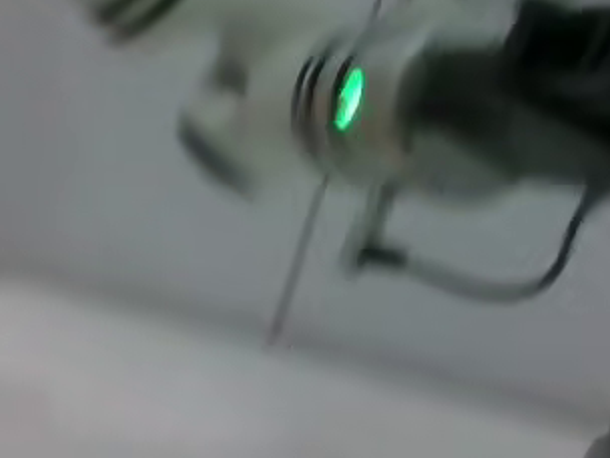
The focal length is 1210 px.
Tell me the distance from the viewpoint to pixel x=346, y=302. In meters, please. 0.731
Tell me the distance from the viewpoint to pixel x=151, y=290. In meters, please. 0.715
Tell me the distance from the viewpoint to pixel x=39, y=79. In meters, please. 0.665
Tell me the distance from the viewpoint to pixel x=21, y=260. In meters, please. 0.708
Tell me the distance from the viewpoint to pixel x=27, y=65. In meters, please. 0.662
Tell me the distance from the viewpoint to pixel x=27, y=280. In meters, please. 0.713
